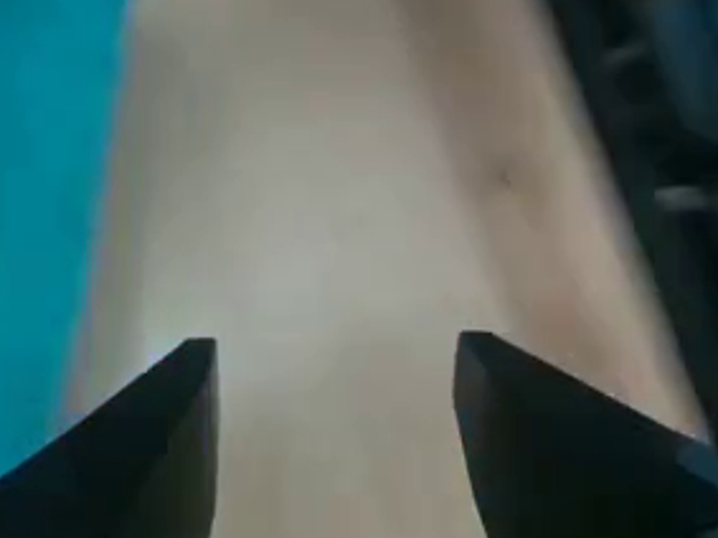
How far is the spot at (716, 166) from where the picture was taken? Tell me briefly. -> About 0.147 meters.
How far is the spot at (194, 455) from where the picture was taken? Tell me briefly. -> About 0.085 meters.
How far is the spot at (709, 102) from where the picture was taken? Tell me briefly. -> About 0.148 meters.
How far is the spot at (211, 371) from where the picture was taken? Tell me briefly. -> About 0.095 meters.
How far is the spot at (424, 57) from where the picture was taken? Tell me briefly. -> About 0.154 meters.
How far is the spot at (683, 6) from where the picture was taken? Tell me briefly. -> About 0.150 meters.
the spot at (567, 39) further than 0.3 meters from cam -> No
